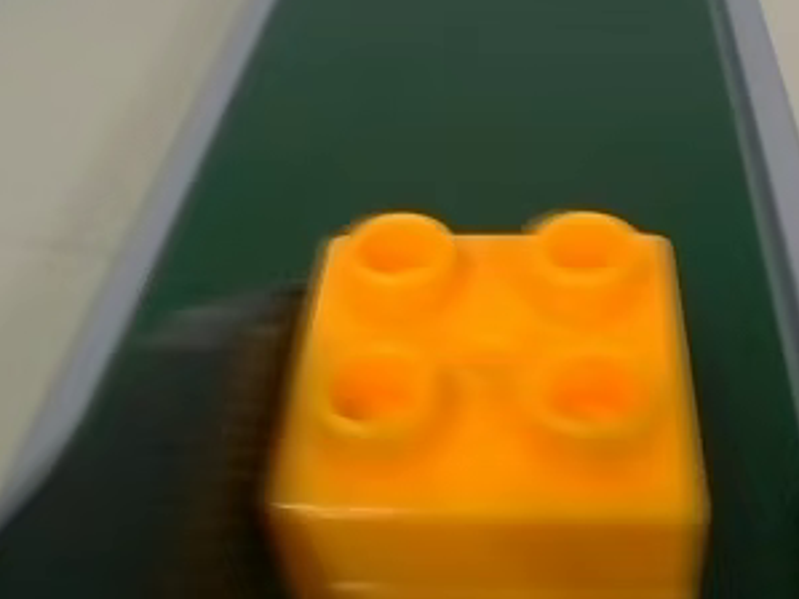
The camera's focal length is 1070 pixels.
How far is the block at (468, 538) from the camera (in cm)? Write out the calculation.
True size ≈ 3.2 cm
Edges: (276, 538), (704, 538)
Size in the image = 704 - 276 = 428 px
Depth = focal length × true size / size in the image = 1070 × 3.2 / 428 = 8.0 cm
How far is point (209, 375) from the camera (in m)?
0.082
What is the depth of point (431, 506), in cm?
7.7
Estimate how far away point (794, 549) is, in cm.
9.2
